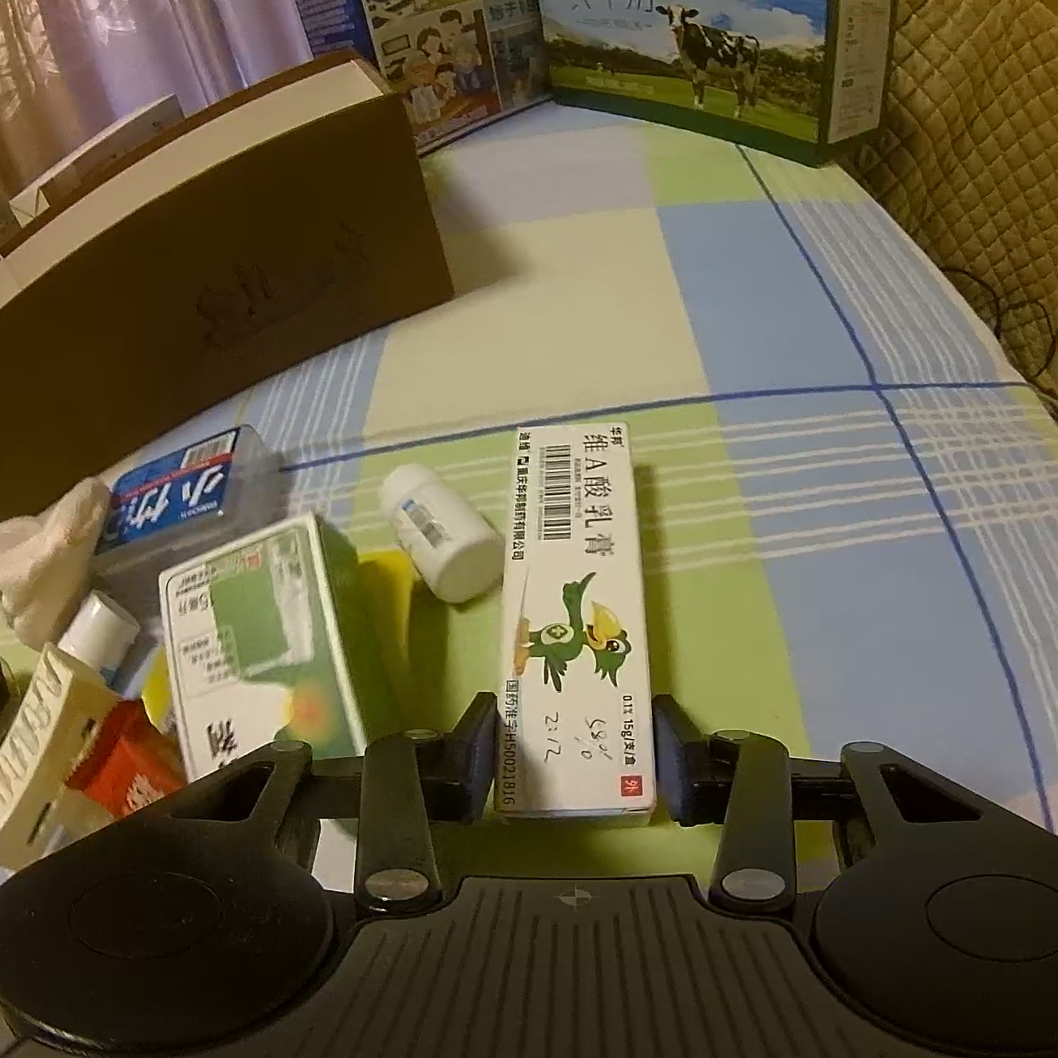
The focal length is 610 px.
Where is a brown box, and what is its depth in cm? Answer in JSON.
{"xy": [270, 229], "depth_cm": 21.4}
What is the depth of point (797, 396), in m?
0.231
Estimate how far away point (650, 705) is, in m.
0.132
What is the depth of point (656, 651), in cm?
18.3
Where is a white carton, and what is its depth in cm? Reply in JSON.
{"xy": [573, 703], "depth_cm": 13.3}
